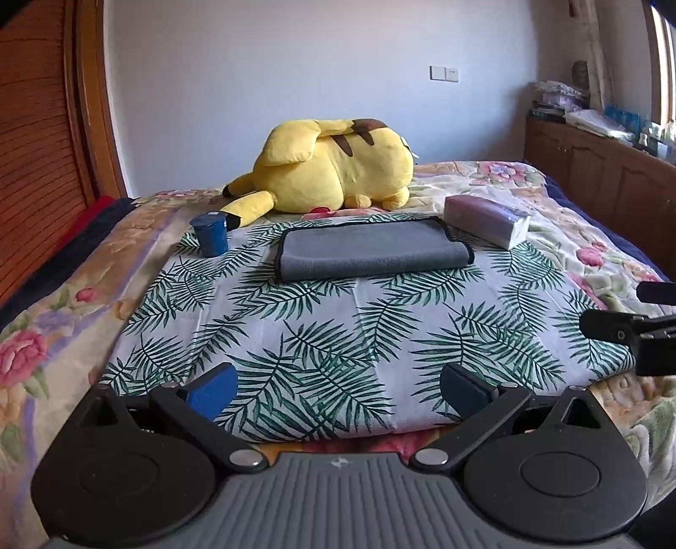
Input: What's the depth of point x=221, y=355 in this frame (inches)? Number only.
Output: 11.8
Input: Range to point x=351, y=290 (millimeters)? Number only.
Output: 402
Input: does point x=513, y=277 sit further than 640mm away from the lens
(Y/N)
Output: N
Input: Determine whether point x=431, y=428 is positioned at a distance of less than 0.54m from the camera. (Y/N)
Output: Y
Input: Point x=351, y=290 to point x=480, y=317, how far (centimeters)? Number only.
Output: 16.4
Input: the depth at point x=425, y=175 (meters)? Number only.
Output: 0.900
